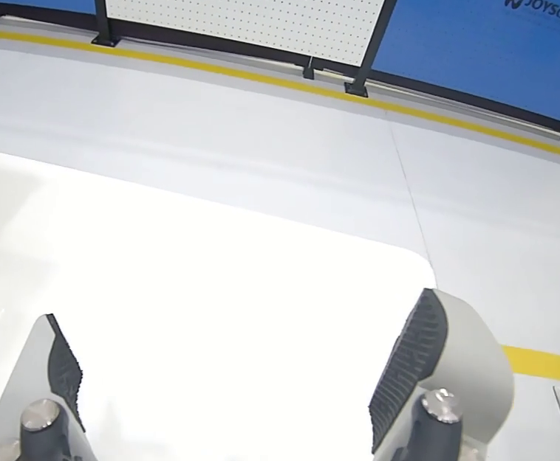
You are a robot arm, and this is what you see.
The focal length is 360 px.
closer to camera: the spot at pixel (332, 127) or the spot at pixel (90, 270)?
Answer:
spot at pixel (90, 270)
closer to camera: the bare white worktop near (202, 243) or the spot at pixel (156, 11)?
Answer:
bare white worktop near (202, 243)
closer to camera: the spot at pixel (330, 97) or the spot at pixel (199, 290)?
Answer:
spot at pixel (199, 290)
